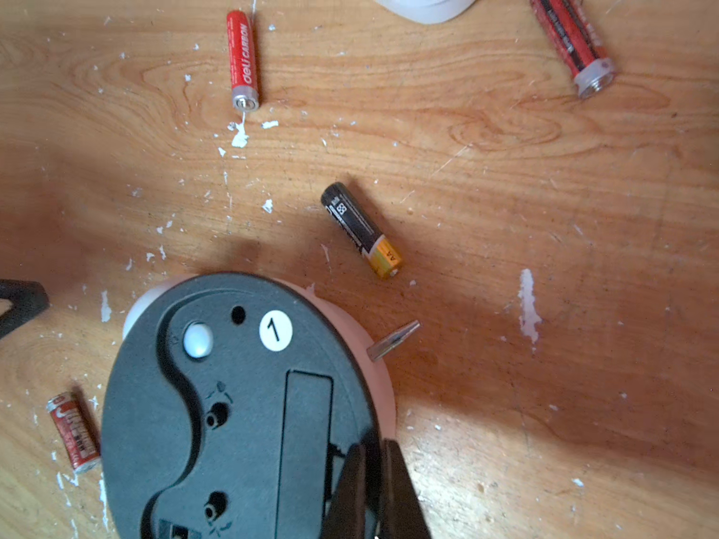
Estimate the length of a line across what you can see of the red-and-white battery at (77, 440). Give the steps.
Actual size ≈ 4.9 cm
Opposite edges: (58, 395), (90, 468)
Size in the image = √((90 − 58)² + (468 − 395)²) = 80 px
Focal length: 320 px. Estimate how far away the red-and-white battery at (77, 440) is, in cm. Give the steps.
Distance from the camera = focal length × actual size ÷ size in the image = 320 × 4.9 ÷ 80 = 19.6 cm
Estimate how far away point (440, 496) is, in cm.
14.1
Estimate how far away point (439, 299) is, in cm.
14.6
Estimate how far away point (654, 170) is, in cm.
12.3
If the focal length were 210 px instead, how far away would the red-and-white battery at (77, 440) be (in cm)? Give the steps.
Distance from the camera = focal length × actual size ÷ size in the image = 210 × 4.9 ÷ 80 = 12.9 cm
